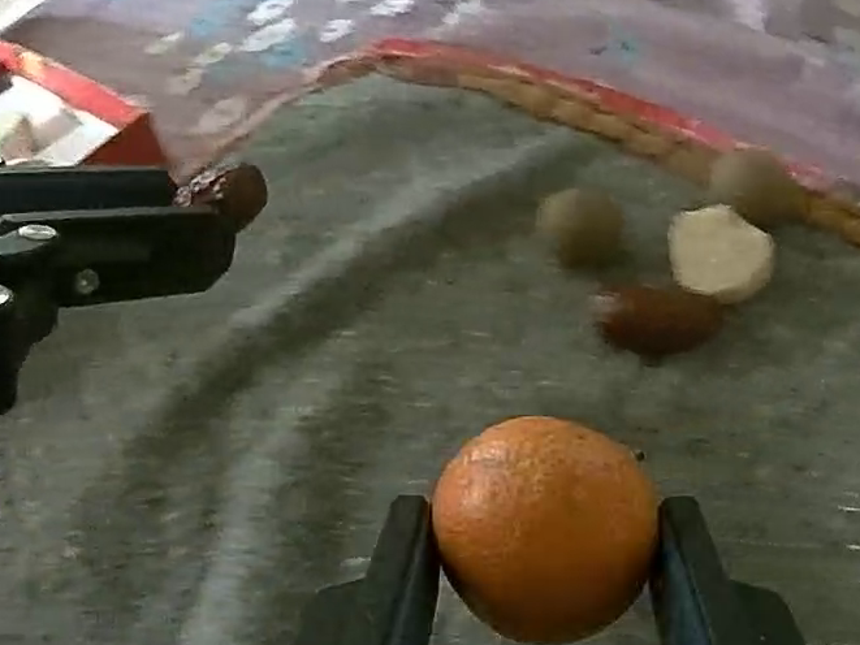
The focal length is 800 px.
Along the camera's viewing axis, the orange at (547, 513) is 4.1 in out.
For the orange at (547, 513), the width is 1.2 in.
